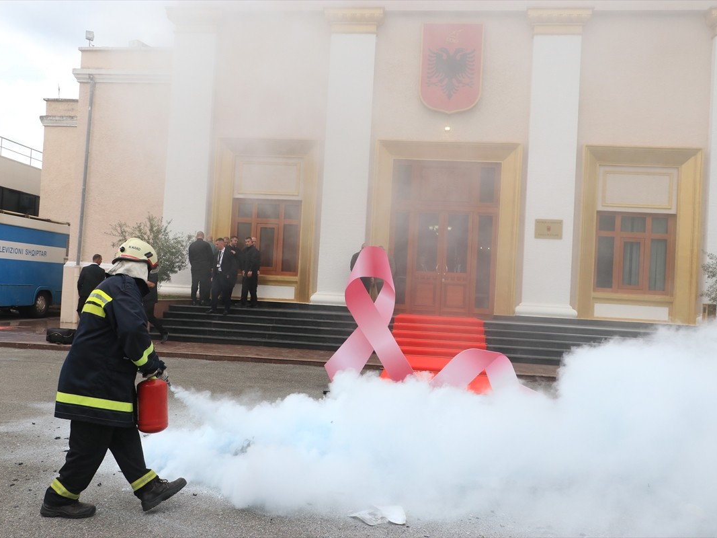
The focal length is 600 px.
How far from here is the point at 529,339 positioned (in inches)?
426

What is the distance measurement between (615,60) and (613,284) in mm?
4421

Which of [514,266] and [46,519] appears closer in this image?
[46,519]

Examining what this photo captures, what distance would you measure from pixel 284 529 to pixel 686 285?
11.6 metres

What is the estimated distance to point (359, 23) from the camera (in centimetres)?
1237

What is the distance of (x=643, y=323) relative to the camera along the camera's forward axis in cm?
1195

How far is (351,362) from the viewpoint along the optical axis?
5164 mm

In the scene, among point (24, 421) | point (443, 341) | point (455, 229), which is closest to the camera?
point (24, 421)

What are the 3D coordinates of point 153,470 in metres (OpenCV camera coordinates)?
(-1.22, 1.20, 3.61)

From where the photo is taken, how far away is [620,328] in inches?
447

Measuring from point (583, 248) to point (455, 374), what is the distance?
8.87 metres

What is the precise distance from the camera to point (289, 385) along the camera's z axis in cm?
744

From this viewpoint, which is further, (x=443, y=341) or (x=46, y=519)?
(x=443, y=341)

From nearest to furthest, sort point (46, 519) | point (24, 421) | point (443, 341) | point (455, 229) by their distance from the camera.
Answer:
point (46, 519) → point (24, 421) → point (443, 341) → point (455, 229)

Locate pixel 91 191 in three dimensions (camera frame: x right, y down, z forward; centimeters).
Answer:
(-639, -184, 1443)

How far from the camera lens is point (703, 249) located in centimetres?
1203

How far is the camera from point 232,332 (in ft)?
36.9

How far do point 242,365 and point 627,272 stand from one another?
824 cm

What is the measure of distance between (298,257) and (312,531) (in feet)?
34.0

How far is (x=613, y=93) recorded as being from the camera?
11.8 meters

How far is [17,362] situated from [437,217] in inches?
324

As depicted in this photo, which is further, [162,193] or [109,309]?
[162,193]

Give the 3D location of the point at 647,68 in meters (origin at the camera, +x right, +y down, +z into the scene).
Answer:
(5.45, -3.78, 11.41)
